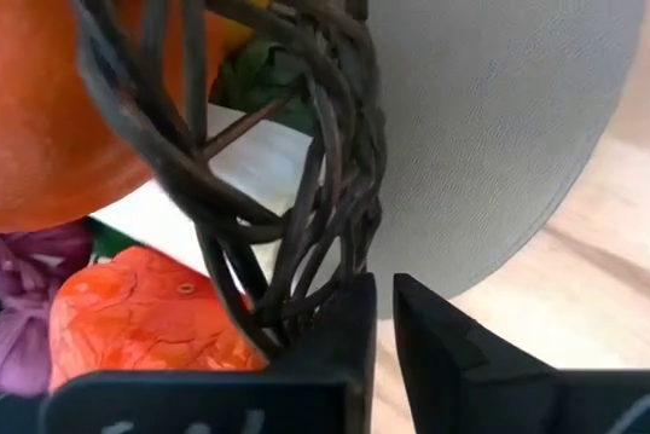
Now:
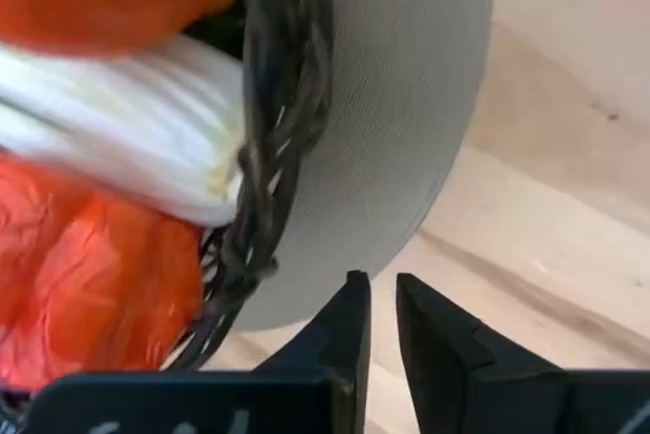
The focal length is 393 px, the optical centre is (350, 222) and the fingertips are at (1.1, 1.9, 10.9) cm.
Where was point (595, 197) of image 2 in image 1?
out of view
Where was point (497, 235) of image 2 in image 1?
[639, 232]
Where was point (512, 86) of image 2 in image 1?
out of view
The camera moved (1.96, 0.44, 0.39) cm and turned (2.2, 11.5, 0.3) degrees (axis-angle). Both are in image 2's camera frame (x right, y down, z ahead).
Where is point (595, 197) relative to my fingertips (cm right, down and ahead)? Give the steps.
Match in image 1: out of view, so can't triangulate
Depth ≈ 16.3 cm
Right of the camera = (x - centre x) * depth / focal length = (595 - 350) * 16.3 / 393 = 10.2 cm
Down from the camera = (y - centre y) * depth / focal length = (197 - 222) * 16.3 / 393 = -1.0 cm
From the fingertips = (right, down, depth) - fingertips = (10.2, -1.0, 16.3) - (1.1, 1.9, 10.9) = (9.1, -2.9, 5.4) cm
Between the fingers? no
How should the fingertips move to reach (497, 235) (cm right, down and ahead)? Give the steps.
Match in image 1: (639, 232)
Lens distortion: small, but the point shifts too little to triangulate reliably
Depth ≈ 18.3 cm
Right of the camera = (x - centre x) * depth / focal length = (497 - 350) * 18.3 / 393 = 6.8 cm
Down from the camera = (y - centre y) * depth / focal length = (235 - 222) * 18.3 / 393 = 0.6 cm
From the fingertips = (right, down, depth) - fingertips = (6.8, 0.6, 18.3) - (1.1, 1.9, 10.9) = (5.7, -1.3, 7.4) cm
Between the fingers? no
